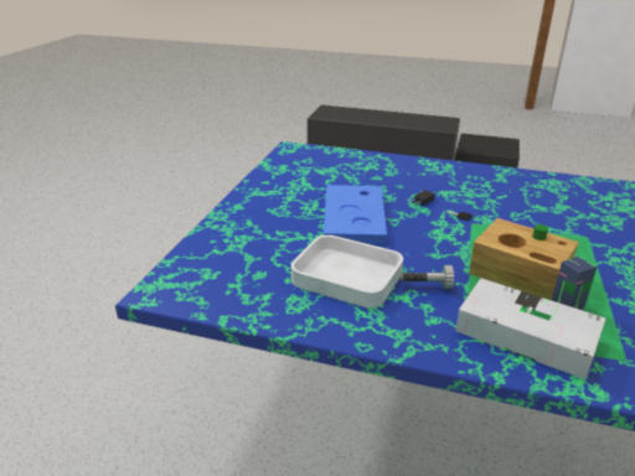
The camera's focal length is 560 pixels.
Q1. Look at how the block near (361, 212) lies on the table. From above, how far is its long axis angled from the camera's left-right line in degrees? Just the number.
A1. 87

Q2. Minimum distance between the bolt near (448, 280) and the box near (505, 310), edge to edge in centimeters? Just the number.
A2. 4

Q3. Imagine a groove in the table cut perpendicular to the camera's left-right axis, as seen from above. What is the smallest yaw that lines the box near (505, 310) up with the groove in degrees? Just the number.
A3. 57

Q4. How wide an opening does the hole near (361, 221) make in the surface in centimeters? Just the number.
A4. 4

